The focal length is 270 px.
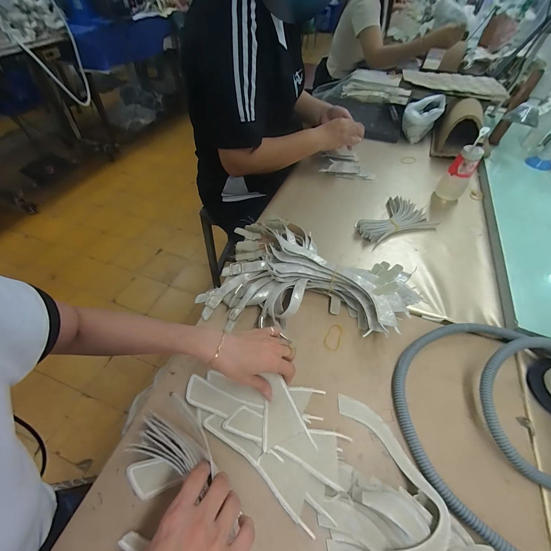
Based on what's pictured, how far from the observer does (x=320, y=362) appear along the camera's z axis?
444 millimetres

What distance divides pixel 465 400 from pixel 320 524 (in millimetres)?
279

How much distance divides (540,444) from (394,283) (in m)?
0.29

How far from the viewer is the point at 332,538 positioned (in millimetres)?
303

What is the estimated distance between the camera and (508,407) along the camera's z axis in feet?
1.33

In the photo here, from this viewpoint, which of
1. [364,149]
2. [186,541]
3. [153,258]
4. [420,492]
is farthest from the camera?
[153,258]

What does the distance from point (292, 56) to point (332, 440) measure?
851 mm

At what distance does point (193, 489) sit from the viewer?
24.5cm

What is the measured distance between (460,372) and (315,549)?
32.9 centimetres

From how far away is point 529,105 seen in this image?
2.458 ft

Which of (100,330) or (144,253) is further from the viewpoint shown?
(144,253)

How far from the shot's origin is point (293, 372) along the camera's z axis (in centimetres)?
38.2

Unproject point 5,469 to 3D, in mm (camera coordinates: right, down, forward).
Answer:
(-195, 140, 185)

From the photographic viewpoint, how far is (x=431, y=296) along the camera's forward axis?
536 millimetres

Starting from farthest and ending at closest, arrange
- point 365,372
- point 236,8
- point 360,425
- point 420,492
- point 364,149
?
point 364,149 → point 236,8 → point 365,372 → point 360,425 → point 420,492

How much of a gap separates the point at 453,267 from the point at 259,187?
551 mm

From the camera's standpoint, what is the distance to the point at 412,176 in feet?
2.61

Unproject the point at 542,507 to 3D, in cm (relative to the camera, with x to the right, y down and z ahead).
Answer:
(32.6, 28.4, 33.2)

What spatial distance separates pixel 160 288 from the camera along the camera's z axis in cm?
135.9

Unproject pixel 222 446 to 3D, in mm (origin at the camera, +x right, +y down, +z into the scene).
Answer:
(-71, 230, 355)

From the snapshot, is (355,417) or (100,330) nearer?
(100,330)

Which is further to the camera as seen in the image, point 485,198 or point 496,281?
point 485,198

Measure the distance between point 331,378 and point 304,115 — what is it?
0.80 meters
